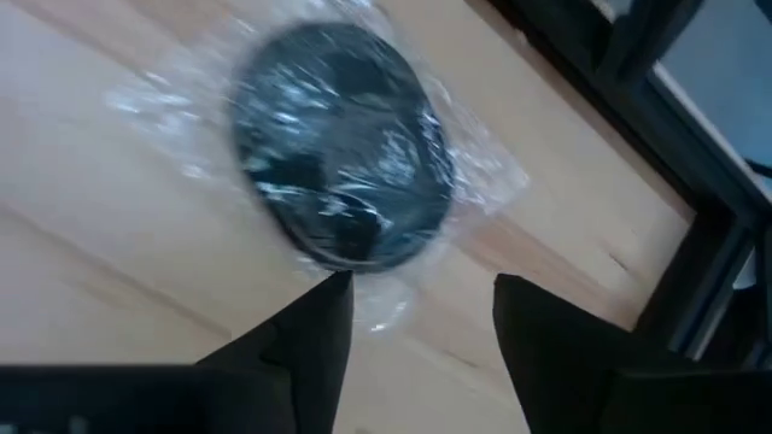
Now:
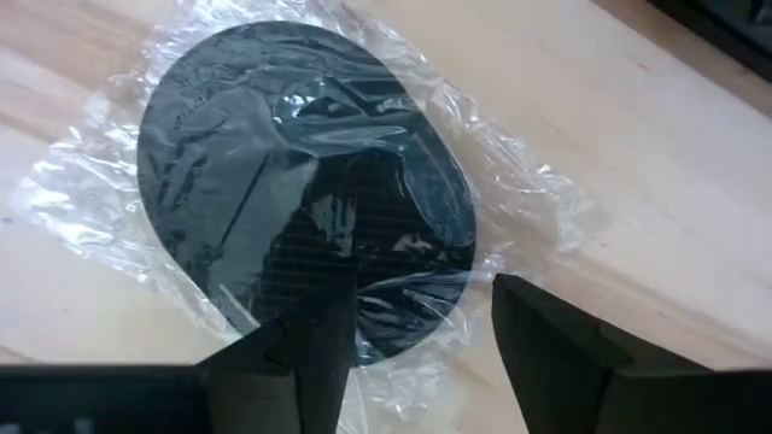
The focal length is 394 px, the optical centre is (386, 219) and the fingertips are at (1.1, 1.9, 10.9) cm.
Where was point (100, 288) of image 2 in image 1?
[167, 187]
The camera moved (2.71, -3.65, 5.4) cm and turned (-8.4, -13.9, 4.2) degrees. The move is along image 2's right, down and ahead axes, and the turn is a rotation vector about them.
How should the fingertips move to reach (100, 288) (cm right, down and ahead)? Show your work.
Same point in image 1: (167, 187)
Lens distortion: small
With the camera's turn undone = (167, 187) rotated by (8.4, 13.9, -4.2) degrees = (273, 145)
Shift in x = 273 − 100 = 173 px
Pixels from centre = 273 − 386 = -113 px
Depth = (focal length × move right − pixels from centre × move ahead) ÷ shift = (394 × 2.71 − (-113) × 5.4) ÷ 173 = (1067.74 − (-610.2)) ÷ 173 = 1677.94 ÷ 173 = 9.7 cm
Right of the camera = (x − centre x) × depth ÷ focal length = (100 − 386) × 9.7 ÷ 394 = -7.0 cm
Down from the camera = (y − centre y) × depth ÷ focal length = (288 − 219) × 9.7 ÷ 394 = 1.7 cm
Offset = (right, down, depth) − fingertips = (-7.0, 1.7, 9.7) − (1.1, 1.9, 10.9) = (-8.1, -0.2, -1.2) cm
Between the fingers? no
